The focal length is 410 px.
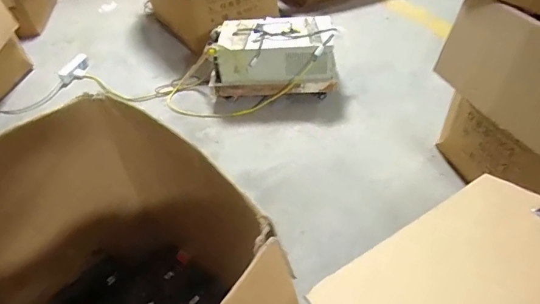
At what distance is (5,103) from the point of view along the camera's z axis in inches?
67.61

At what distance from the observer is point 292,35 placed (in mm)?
1423

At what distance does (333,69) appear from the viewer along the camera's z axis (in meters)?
1.442

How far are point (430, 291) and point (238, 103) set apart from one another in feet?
3.621

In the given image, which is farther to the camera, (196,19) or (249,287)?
(196,19)

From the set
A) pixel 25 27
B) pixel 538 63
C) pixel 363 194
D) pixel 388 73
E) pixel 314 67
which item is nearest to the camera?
pixel 538 63

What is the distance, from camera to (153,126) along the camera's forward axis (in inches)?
32.48

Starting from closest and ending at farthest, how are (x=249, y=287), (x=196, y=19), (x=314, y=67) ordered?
(x=249, y=287)
(x=314, y=67)
(x=196, y=19)

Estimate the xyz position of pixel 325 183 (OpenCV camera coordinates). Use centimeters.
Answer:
(16.5, 9.4, 121.5)

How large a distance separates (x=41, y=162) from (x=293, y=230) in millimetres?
624

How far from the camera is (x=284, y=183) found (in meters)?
1.204

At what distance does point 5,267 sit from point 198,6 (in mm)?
1237

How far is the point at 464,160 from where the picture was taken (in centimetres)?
107.4

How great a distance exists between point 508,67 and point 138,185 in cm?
84.2

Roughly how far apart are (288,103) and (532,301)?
1101 mm

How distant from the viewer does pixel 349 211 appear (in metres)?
1.141

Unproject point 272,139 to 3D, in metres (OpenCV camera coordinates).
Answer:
(0.007, -0.042, 1.375)

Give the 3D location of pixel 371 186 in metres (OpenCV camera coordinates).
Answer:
(0.303, 0.102, 1.206)

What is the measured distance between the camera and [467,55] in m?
0.961

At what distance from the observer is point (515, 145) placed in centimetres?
95.3

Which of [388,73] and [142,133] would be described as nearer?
[142,133]

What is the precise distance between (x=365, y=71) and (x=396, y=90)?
16.8 cm

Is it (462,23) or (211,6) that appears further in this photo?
(211,6)
